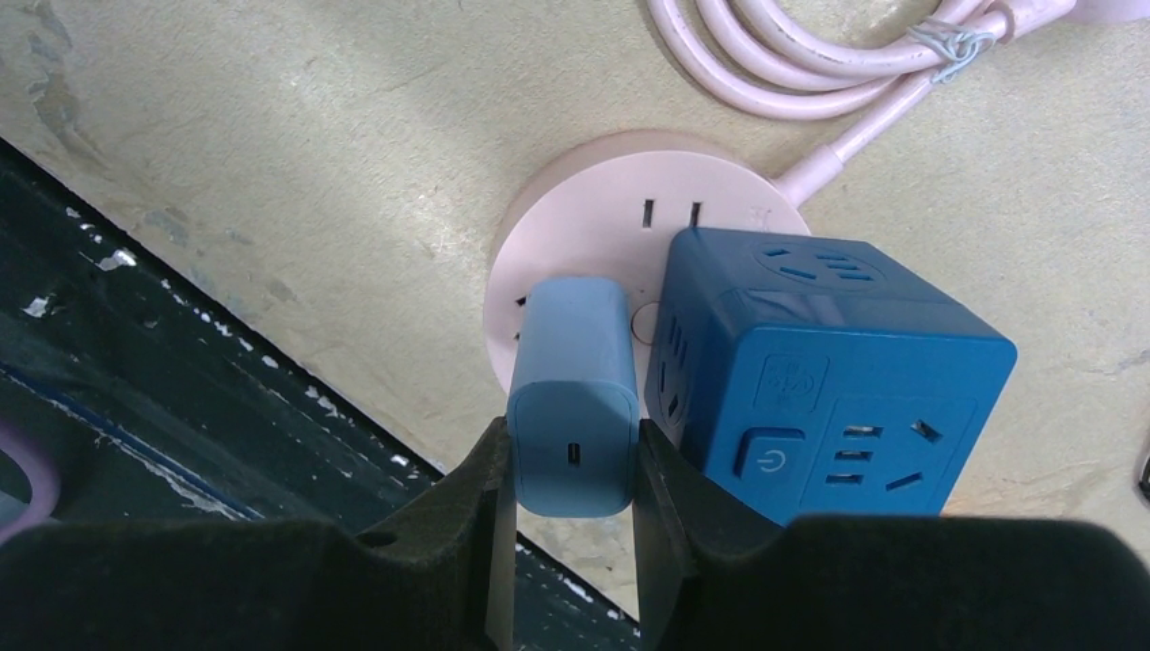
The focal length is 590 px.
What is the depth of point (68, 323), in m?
0.187
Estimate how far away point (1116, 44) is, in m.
0.172
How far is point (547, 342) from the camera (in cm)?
13.1
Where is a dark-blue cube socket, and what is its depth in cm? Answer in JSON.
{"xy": [827, 373], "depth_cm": 11.3}
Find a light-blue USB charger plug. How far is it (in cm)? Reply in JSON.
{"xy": [572, 403], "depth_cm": 12.0}
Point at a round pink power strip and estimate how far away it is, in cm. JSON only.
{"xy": [644, 183], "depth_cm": 15.4}
